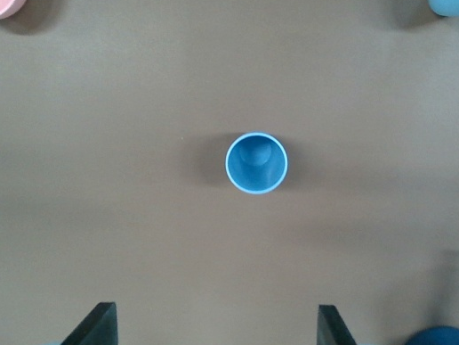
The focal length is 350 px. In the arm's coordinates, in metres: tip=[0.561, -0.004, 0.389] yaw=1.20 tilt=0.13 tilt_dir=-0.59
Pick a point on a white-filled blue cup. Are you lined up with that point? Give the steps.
White-filled blue cup: at (255, 159)
Where the gripper would land: (239, 176)
Gap right in the picture ≈ 0.024 m
Gap up in the picture ≈ 0.011 m
Picture right, in the arm's axes = (cos(yaw), sin(yaw)) = (cos(1.20), sin(1.20)) = (0.362, 0.932)
Picture up, in the arm's axes = (-sin(yaw), cos(yaw)) = (-0.932, 0.362)
Move = gap right · picture right + gap up · picture up = 0.024 · (0.362, 0.932) + 0.011 · (-0.932, 0.362) = (-0.002, 0.026) m
Target = tip + move = (0.561, -0.004) + (-0.002, 0.026) = (0.559, 0.022) m
Length of the move = √((-0.002)² + 0.026²) = 0.026 m
Lined up (within 0.02 m)? 0.026 ≥ 0.02, so no
